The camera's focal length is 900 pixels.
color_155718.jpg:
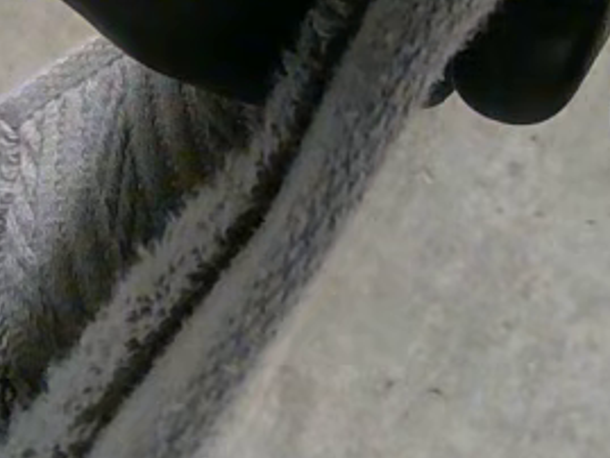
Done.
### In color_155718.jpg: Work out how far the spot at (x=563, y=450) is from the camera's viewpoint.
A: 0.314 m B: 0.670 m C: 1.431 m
B

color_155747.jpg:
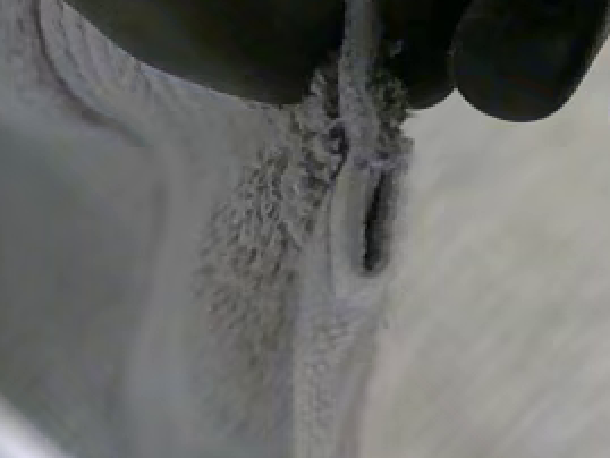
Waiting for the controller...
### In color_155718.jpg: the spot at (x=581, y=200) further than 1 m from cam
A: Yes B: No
B

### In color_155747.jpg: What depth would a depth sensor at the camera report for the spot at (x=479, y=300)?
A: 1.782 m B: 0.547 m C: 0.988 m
B

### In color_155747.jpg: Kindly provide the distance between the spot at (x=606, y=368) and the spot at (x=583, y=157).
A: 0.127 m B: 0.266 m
A

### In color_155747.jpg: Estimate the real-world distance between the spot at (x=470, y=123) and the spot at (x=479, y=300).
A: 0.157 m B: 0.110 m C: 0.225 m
B

